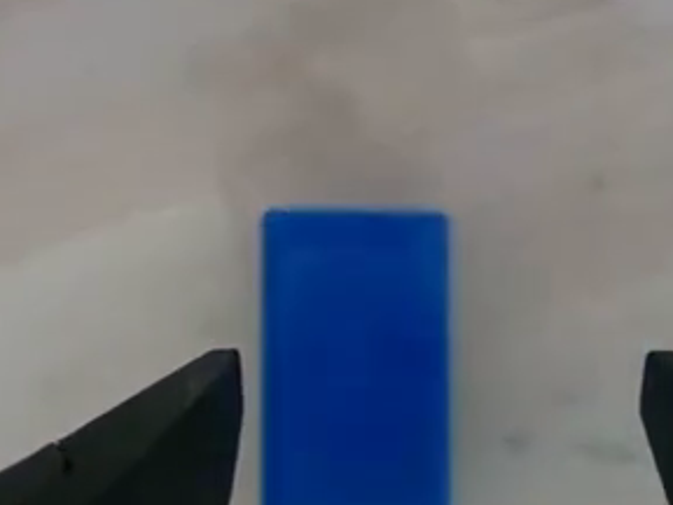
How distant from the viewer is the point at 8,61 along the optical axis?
151mm

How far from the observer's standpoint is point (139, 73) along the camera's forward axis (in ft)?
0.49

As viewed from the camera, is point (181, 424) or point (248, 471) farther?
point (248, 471)

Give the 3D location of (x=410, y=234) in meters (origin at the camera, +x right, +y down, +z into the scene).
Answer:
(0.014, -0.003, 0.141)

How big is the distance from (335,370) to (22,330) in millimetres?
64

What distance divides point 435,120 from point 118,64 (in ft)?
0.21

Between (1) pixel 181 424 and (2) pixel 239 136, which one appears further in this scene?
(2) pixel 239 136

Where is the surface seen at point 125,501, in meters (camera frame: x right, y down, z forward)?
(-0.019, 0.023, 0.070)

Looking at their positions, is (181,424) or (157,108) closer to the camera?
(181,424)

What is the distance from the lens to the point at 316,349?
137 mm

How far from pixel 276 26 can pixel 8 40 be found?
53 millimetres

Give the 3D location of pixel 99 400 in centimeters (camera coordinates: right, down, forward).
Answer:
(-4.7, 2.9, 15.2)

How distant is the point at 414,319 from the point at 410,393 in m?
0.01

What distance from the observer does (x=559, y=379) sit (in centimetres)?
14.8

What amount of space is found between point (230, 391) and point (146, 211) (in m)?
0.06

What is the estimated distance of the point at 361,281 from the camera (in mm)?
138

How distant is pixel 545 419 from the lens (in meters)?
0.15

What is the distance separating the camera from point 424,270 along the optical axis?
0.14 metres

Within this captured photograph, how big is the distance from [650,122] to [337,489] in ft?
0.30

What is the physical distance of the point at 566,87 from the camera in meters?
0.15

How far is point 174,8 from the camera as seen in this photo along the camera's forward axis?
14.9 centimetres
